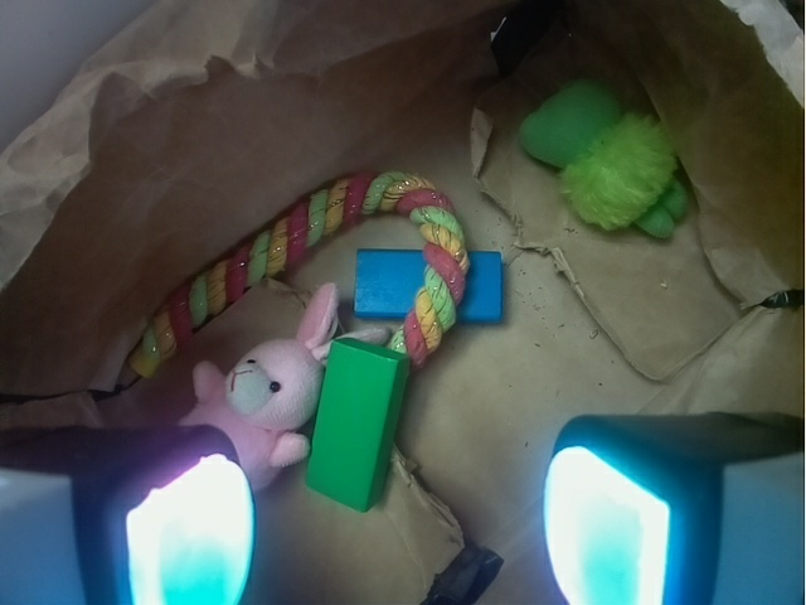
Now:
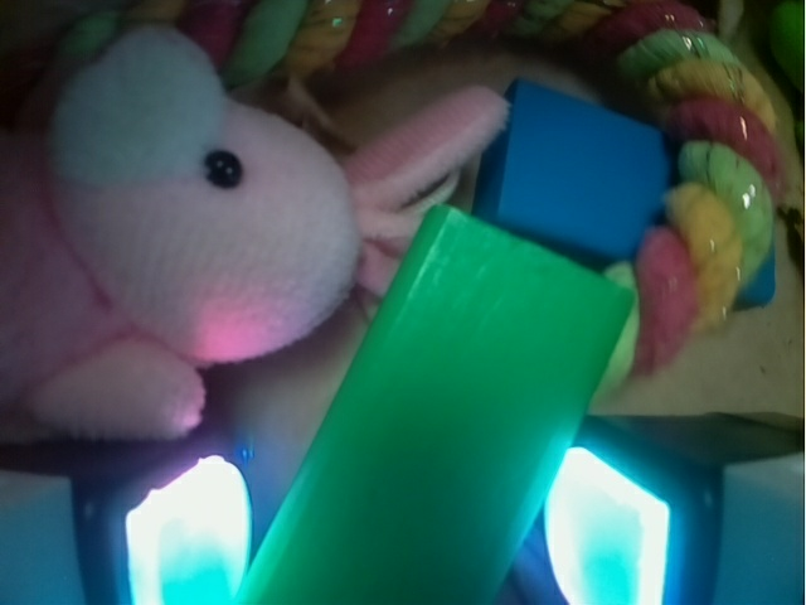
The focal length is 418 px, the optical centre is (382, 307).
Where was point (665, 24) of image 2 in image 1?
[415, 206]
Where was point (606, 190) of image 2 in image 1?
[398, 291]
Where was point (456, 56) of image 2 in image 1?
[345, 228]
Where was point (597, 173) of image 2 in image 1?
[394, 284]
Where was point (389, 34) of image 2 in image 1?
[302, 247]
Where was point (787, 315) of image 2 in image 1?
[550, 315]
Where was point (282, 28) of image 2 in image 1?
[261, 264]
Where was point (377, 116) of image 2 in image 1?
[314, 268]
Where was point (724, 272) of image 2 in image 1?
[429, 324]
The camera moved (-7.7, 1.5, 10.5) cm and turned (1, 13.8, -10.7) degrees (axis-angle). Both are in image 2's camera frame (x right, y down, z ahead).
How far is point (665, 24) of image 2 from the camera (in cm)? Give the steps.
Match in image 1: (415, 206)
Lens distortion: too large to triangulate
Depth by eye ≈ 7.4 cm
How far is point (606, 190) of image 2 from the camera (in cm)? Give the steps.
Match in image 1: (398, 291)
Lens distortion: small
With the camera's turn undone = (398, 291) rotated by (-1, -13.8, 10.7) degrees = (299, 292)
Parallax in x = 299 − 606 = -307 px
Pixels from centre = 299 − 382 = -83 px
Depth = (focal length × move right − pixels from centre × move ahead) ÷ parallax = (418 × (-7.7) − (-83) × 10.5) ÷ (-307) = (-3218.6 − (-871.5)) ÷ (-307) = -2347.1 ÷ (-307) = 7.6 cm
